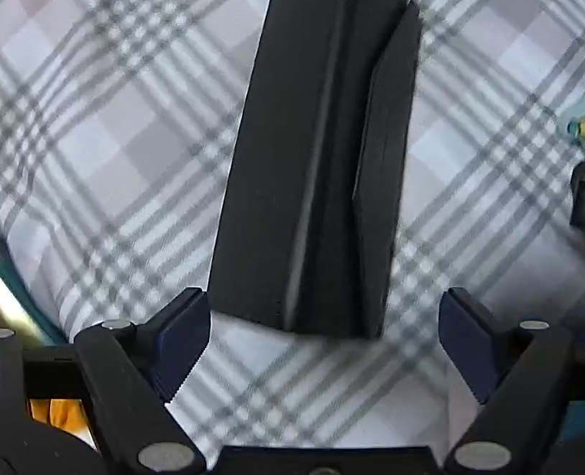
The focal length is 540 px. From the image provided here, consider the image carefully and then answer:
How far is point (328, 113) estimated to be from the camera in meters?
0.187

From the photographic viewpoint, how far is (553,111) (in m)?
0.236

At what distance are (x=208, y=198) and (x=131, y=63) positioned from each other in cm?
7.9

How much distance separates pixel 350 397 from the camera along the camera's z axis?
228 mm

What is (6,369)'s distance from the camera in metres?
0.080

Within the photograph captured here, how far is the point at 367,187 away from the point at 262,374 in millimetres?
93

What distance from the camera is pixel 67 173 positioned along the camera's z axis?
0.239m

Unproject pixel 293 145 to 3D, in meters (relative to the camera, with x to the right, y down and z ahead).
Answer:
(0.000, -0.033, 0.194)

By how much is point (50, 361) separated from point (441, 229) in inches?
7.09

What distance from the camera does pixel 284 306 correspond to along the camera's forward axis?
180 mm

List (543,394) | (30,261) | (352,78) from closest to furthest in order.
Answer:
(543,394) → (352,78) → (30,261)

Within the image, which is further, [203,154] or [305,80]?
[203,154]

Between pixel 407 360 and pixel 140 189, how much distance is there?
141mm

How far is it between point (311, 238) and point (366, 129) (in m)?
0.050

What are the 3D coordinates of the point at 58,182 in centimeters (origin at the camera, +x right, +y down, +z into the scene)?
(-11.3, -2.4, 24.0)

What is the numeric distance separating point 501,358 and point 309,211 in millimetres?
94

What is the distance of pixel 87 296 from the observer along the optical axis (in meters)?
0.247

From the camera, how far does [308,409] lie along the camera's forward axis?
22.8 cm

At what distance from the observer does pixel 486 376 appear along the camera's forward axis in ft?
0.356

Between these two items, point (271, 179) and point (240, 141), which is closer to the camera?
point (271, 179)

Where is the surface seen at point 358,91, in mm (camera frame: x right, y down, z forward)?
(25, -55, 198)

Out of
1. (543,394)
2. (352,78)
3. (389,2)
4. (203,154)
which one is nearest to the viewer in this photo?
(543,394)
